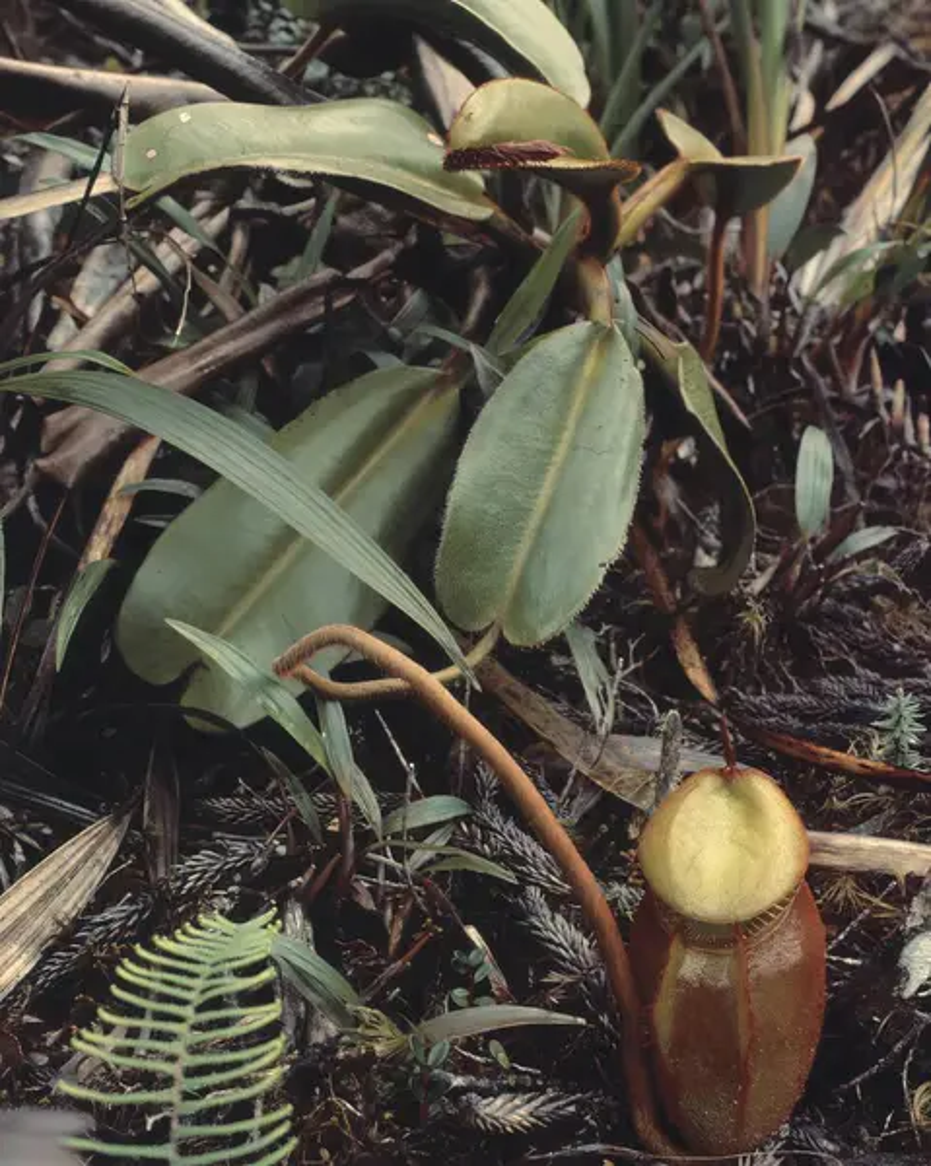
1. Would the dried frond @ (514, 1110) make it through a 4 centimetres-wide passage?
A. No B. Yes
B.
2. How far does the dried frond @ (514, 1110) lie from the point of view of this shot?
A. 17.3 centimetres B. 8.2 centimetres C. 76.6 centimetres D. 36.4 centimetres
C.
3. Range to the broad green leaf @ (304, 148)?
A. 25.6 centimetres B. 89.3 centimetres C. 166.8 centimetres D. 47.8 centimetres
B.
